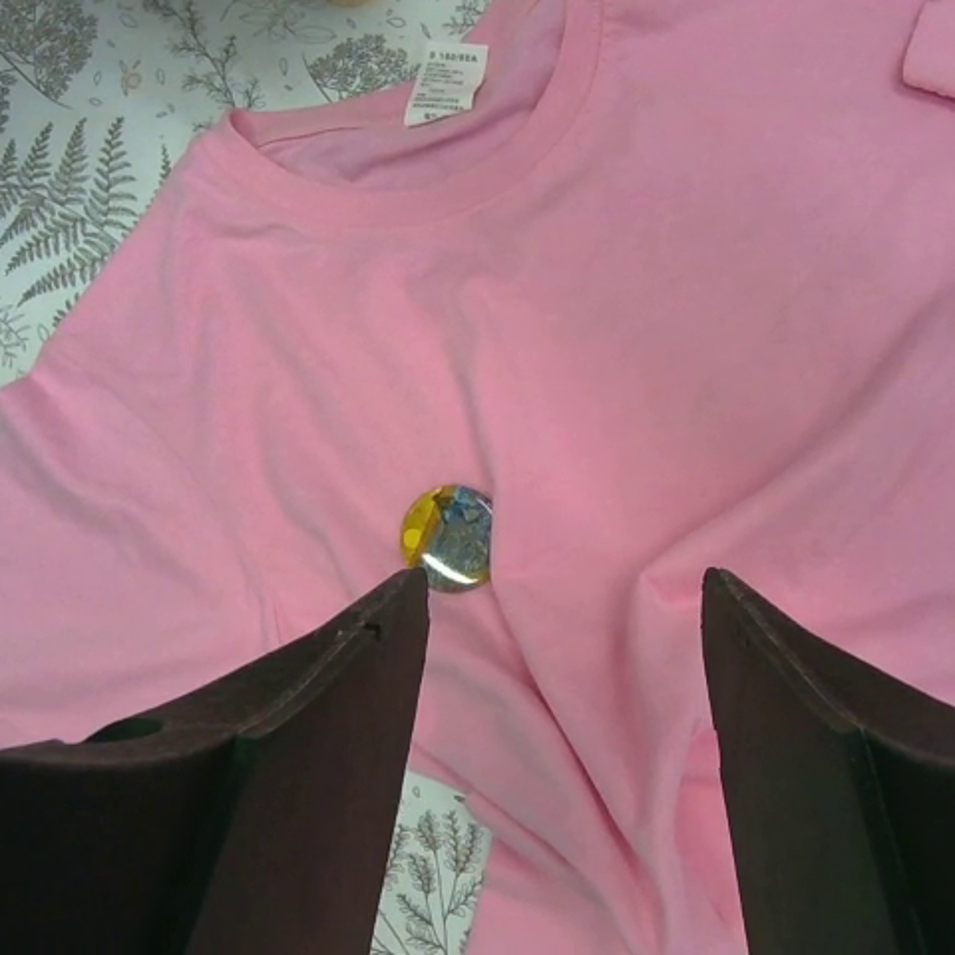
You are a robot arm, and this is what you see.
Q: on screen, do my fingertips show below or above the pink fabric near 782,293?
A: below
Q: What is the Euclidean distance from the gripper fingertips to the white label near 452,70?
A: 11.3 in
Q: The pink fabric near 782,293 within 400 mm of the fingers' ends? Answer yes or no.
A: yes
